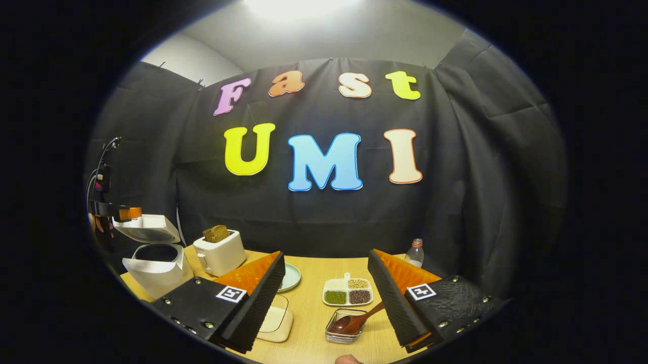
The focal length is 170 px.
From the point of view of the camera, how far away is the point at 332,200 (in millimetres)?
720

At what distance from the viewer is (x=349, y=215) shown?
70.9cm

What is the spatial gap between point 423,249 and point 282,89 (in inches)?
49.18

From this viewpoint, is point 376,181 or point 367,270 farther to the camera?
point 376,181

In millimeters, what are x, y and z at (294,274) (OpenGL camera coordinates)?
(-112, -377, -512)

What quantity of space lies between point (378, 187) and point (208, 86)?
154.9 centimetres

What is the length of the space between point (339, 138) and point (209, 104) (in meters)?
1.006

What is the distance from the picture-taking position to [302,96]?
0.759 metres

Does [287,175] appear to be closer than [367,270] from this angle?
No

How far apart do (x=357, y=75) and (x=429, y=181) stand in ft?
2.586

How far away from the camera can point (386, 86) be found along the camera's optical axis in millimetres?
719

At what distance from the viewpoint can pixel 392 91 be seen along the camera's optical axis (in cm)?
71.4

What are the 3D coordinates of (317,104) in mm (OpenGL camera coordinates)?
(-41, 475, -748)

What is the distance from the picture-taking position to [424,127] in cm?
68.5

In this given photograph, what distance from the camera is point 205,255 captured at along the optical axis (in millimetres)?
396

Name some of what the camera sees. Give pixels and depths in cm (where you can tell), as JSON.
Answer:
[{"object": "bright light", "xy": [293, 5]}, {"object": "plain pale wall", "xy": [324, 40]}, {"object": "light wooden bench", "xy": [314, 323]}, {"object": "black cloth wall", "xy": [324, 212], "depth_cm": 72.2}]

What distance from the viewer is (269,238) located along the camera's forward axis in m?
0.745

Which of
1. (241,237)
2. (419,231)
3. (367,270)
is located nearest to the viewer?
(367,270)
